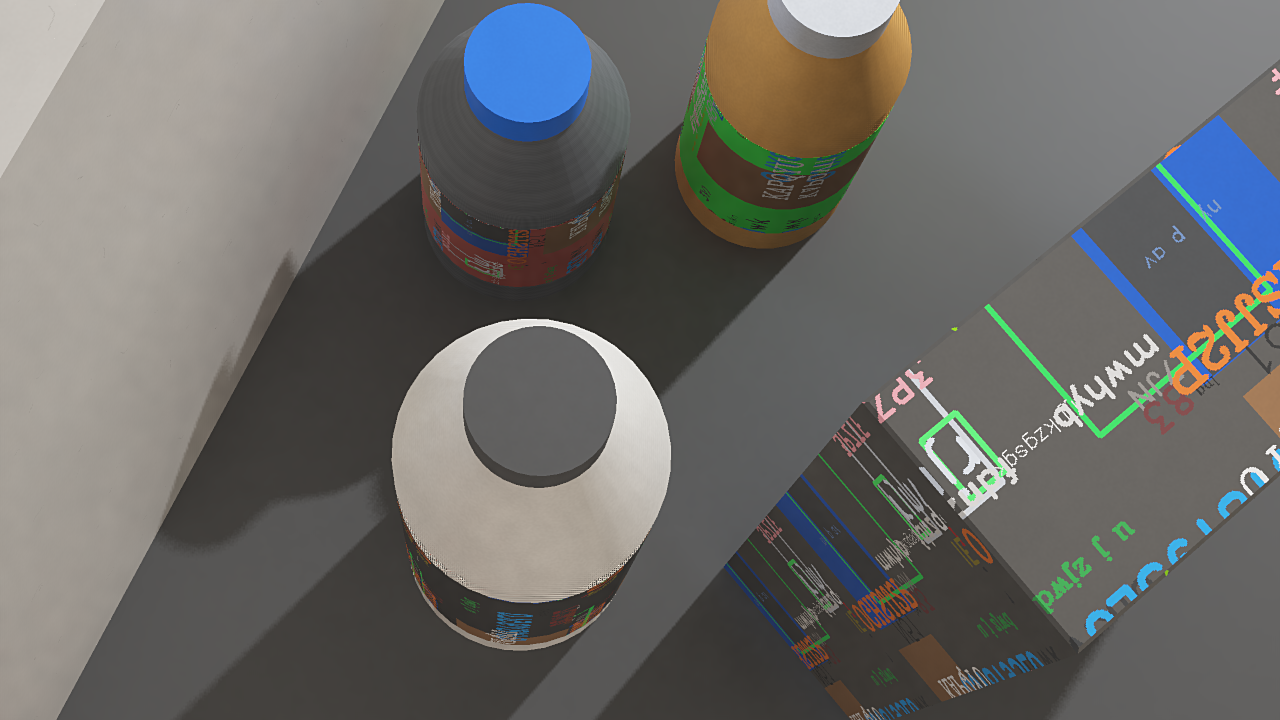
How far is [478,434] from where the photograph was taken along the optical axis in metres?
0.398

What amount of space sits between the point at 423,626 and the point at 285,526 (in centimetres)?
4.7

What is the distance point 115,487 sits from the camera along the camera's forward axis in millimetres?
496

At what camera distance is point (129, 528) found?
1.735 feet

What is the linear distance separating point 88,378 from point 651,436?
0.393 ft

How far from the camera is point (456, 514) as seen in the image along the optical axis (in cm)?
43.2

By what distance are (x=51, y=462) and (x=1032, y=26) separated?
1.079 feet

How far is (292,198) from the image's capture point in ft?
1.757

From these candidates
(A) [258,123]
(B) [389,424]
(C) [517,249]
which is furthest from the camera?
(B) [389,424]

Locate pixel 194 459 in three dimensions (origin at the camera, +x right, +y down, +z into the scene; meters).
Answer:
(-0.123, 0.027, 0.565)

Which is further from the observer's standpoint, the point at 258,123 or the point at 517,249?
the point at 517,249

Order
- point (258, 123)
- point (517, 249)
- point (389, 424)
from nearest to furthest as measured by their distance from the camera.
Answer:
point (258, 123)
point (517, 249)
point (389, 424)

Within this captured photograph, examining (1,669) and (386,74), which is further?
(386,74)

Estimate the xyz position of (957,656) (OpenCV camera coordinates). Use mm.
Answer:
(66, 62, 429)

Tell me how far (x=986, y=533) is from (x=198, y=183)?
189 mm

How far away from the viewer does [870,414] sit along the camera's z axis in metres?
0.370

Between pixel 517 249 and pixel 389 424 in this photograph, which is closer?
pixel 517 249

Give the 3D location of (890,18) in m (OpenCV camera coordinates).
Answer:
(0.058, -0.079, 0.477)

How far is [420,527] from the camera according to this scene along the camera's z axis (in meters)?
0.443

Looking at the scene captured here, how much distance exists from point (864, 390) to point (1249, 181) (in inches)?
8.40

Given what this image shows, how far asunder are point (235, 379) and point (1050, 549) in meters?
0.277

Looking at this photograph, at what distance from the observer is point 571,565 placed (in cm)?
43.9

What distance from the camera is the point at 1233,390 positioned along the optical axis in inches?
14.76
